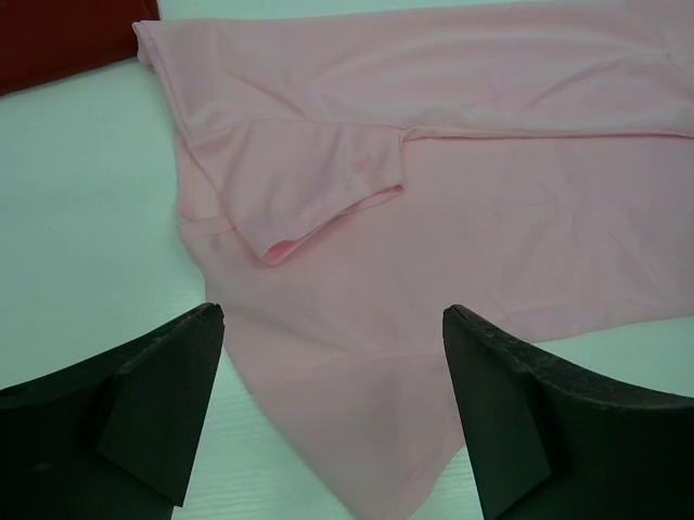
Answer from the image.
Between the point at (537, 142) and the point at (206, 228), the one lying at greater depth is the point at (537, 142).
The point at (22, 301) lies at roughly 0.317 meters from the camera.
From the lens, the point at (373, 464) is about 0.305 meters away.
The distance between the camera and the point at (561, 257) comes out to 0.346 meters.
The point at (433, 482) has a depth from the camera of 0.304 meters.
